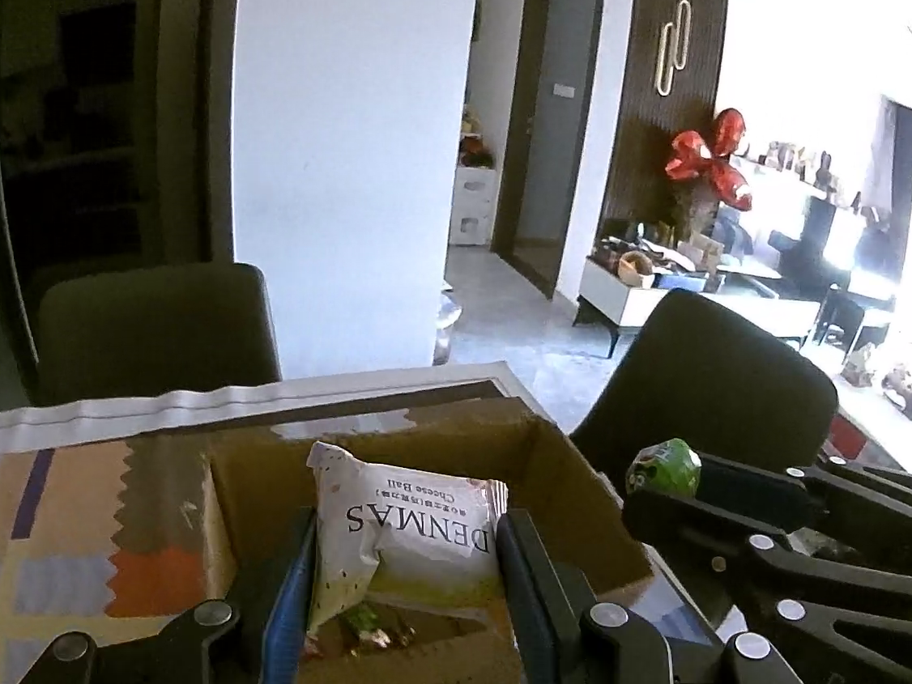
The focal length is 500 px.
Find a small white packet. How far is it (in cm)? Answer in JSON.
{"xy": [399, 537], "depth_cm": 10.2}
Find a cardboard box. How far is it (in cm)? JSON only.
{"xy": [458, 664], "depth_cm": 22.1}
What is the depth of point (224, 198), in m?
1.142
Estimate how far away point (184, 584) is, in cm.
36.7
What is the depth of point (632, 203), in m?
2.281
